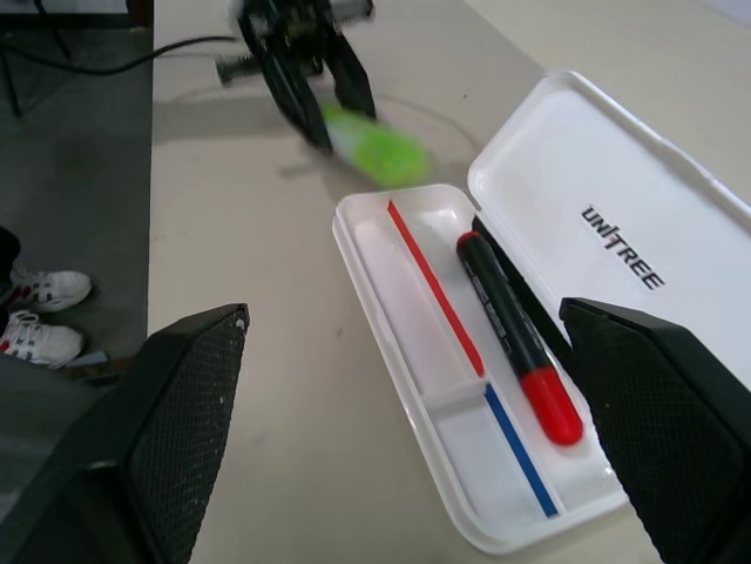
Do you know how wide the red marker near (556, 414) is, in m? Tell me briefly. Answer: 0.018 meters, roughly.
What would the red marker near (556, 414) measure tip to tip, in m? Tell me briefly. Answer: Roughly 0.128 meters.
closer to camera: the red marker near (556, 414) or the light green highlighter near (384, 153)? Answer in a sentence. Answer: The red marker is in front.
